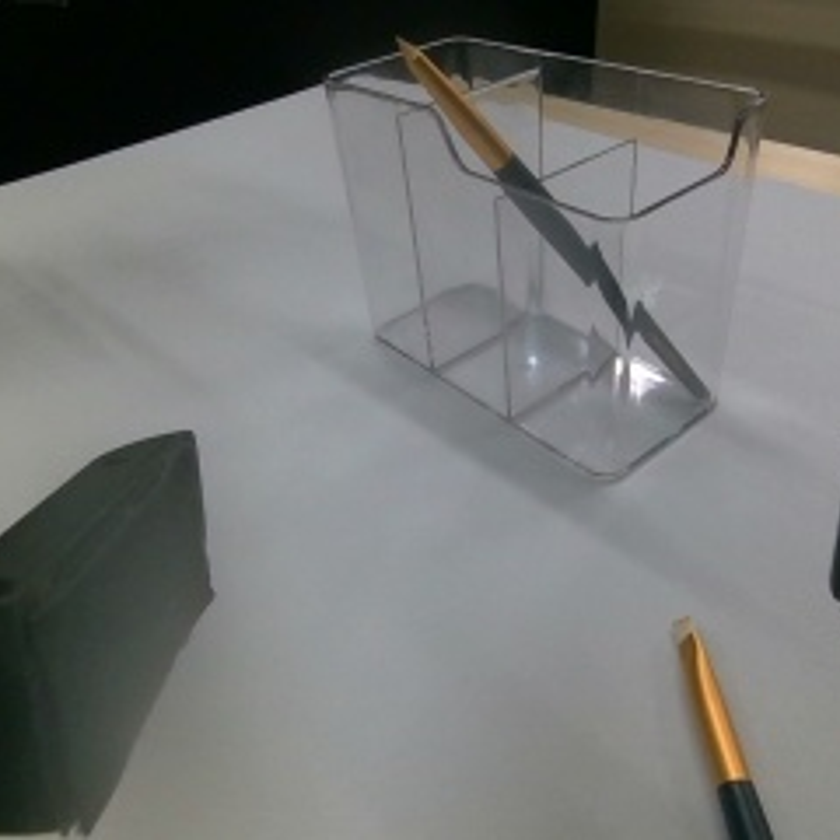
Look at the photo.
Test: the holder width greater than 30 cm?
Options: Yes | No

No

When you look at this picture and think about how far things are from the camera, which would you say is nearer, the holder or the gold-and-dark pen located at <708, 701>?
Options: the holder | the gold-and-dark pen

the gold-and-dark pen

